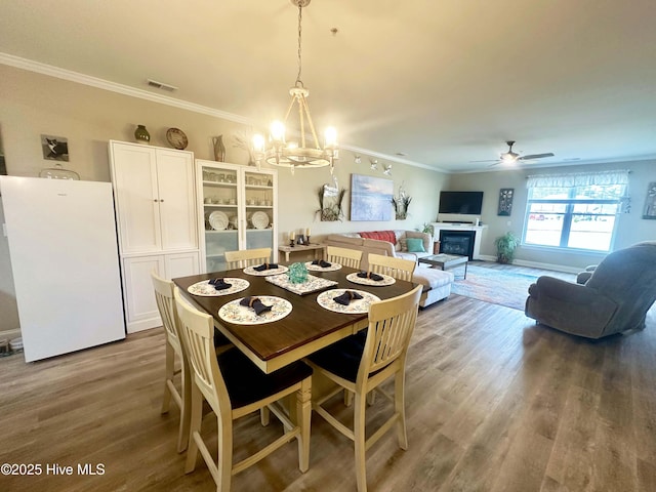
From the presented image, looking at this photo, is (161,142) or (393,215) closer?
(161,142)

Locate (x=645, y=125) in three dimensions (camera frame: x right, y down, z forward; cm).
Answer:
(420, -159, 340)

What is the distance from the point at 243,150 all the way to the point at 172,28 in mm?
1828

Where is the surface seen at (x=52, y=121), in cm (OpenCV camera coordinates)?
(-263, -119, 245)

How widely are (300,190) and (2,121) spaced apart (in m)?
3.26

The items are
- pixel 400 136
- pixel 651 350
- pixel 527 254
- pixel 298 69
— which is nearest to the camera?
pixel 298 69

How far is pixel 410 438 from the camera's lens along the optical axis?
165 centimetres

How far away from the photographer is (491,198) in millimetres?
7180

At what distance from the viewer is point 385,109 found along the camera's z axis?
10.3ft

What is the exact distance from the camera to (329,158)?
1.81 meters

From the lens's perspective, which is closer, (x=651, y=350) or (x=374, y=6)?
(x=374, y=6)

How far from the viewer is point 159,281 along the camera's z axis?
4.72ft

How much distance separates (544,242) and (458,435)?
683 cm

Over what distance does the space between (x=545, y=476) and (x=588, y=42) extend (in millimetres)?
2809

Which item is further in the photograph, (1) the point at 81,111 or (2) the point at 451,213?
(2) the point at 451,213

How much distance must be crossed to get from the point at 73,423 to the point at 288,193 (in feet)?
11.4

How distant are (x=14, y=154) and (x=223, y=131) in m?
1.95

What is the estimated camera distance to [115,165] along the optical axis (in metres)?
2.53

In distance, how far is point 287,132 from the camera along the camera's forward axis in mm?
4027

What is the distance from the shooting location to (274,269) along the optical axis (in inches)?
93.0

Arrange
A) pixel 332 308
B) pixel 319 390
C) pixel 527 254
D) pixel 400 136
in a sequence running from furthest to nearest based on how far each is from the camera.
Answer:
1. pixel 527 254
2. pixel 400 136
3. pixel 319 390
4. pixel 332 308

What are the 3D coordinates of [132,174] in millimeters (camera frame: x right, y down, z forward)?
(-2016, -736, 2648)

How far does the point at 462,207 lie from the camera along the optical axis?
751 cm
